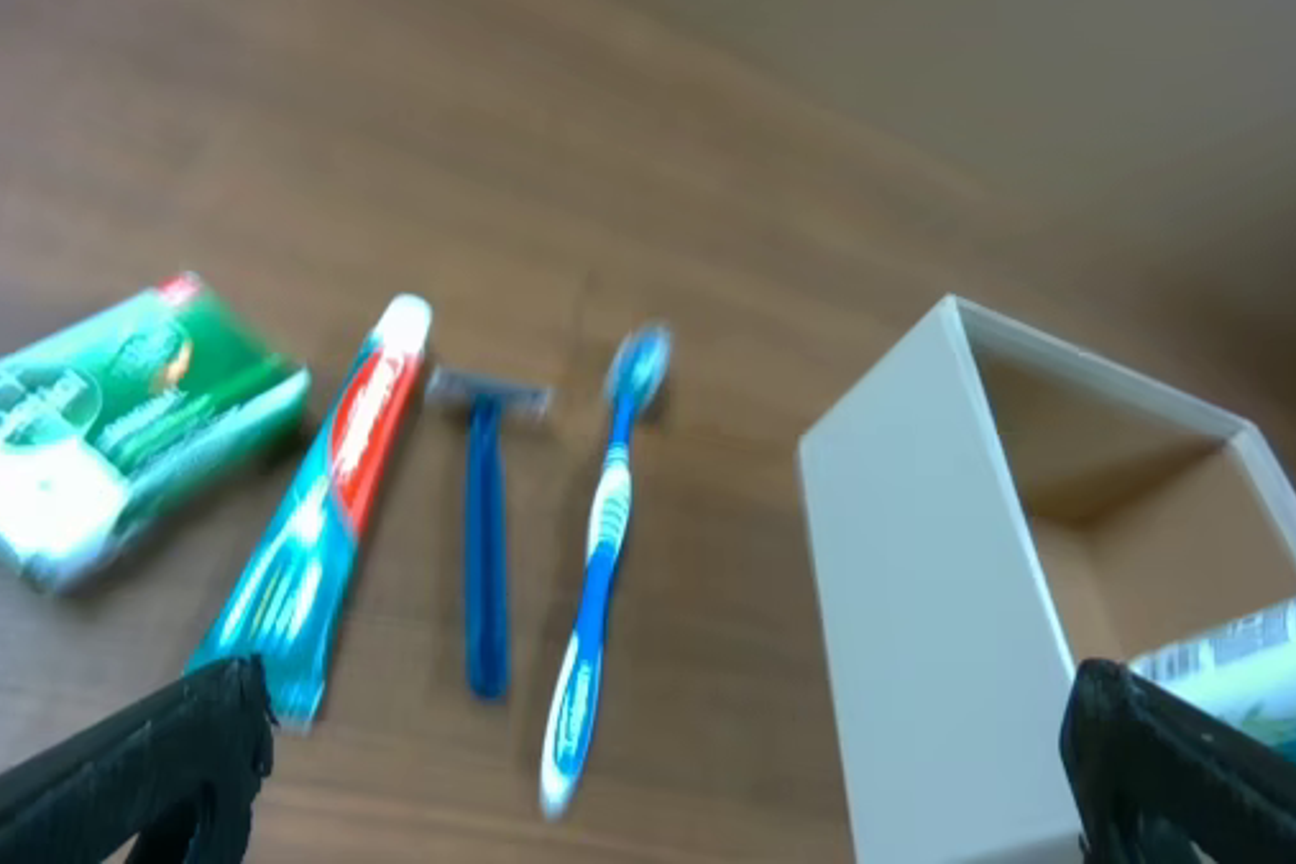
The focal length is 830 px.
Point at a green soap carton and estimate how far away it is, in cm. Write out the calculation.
Pixel: (93, 428)
Edge pixels: (39, 341), (159, 512)
Span in the image = √((159 − 39)² + (512 − 341)²) = 209 px
Real span ≈ 5.5 cm
Depth = focal length × real span ÷ span in the image = 830 × 5.5 ÷ 209 = 21.8 cm
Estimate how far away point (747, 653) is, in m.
0.30
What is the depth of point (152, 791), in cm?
7.5
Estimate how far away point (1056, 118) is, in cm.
65.1
